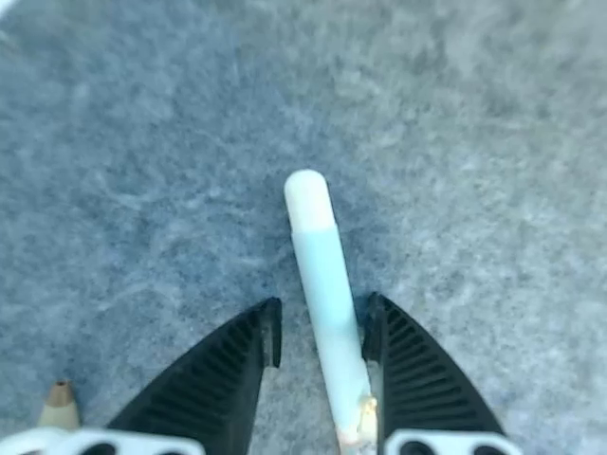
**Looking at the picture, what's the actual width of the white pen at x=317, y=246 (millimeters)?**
13 mm

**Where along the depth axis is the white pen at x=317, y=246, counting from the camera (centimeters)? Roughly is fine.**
12 cm

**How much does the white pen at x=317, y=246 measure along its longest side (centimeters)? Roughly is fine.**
7 cm

